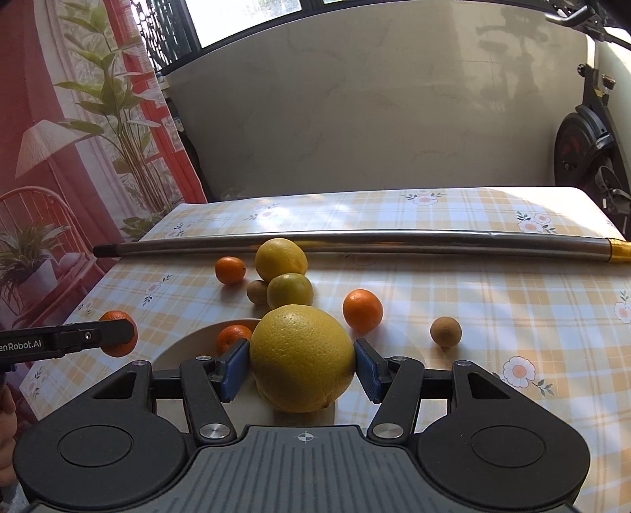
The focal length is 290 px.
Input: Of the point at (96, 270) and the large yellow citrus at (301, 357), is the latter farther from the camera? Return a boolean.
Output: false
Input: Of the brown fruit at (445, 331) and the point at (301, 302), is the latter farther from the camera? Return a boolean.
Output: true
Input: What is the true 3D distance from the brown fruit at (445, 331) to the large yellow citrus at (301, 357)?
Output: approximately 157 mm
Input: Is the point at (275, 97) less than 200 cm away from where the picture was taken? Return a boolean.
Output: true
